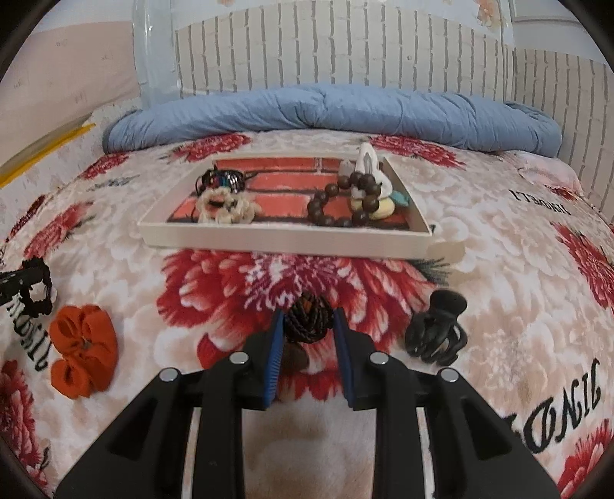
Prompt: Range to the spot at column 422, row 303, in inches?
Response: 7.5 inches

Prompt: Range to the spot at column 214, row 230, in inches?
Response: 8.8 inches

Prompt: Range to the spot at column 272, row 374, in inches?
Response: 3.0 inches

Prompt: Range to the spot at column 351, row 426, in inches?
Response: 4.6 inches

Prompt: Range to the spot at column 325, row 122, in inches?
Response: 25.7 inches

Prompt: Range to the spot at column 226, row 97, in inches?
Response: 27.1 inches

